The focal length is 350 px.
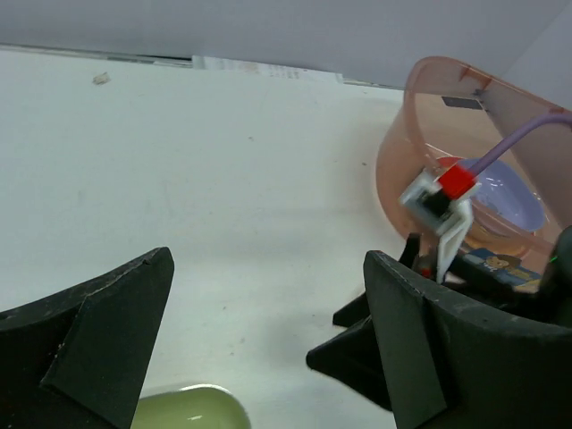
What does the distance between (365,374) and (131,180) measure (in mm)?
397

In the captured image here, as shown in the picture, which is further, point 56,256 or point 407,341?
point 56,256

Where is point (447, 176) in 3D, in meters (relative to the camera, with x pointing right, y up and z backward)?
(0.115, 0.028, -0.239)

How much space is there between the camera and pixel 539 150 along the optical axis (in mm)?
693

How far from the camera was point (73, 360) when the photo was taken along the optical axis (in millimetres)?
82

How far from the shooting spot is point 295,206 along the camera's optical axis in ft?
1.775

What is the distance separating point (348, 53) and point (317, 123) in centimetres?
20.8

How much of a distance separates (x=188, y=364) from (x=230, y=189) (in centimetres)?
24.8

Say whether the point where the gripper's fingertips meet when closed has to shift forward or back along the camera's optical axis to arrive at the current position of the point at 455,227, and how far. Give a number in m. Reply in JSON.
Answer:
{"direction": "forward", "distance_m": 0.089}

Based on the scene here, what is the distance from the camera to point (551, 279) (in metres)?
0.202

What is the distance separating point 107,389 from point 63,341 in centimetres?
2.8

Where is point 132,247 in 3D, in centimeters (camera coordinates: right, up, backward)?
(-18.6, -3.7, -44.5)

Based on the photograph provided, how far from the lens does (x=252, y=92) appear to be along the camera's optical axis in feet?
2.144

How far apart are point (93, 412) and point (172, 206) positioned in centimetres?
41.6

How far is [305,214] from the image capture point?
1.757ft

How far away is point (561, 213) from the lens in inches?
26.04

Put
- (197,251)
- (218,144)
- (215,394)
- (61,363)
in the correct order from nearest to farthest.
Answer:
1. (61,363)
2. (215,394)
3. (197,251)
4. (218,144)

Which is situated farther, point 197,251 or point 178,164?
point 178,164

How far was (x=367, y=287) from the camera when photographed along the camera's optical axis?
14.6cm

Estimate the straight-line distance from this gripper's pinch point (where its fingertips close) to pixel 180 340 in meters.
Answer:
0.301

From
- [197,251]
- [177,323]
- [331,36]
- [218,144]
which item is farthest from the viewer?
[331,36]

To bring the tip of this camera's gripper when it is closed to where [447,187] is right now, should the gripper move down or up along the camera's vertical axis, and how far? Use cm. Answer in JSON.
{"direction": "up", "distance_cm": 3.8}

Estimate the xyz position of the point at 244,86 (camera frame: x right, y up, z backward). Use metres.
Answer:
(-0.065, 0.247, -0.657)

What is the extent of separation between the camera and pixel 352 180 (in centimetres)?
59.9

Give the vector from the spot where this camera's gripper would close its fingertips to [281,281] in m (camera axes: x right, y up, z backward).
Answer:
(0.009, -0.069, -0.321)

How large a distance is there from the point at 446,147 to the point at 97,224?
2.137 ft

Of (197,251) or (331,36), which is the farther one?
(331,36)
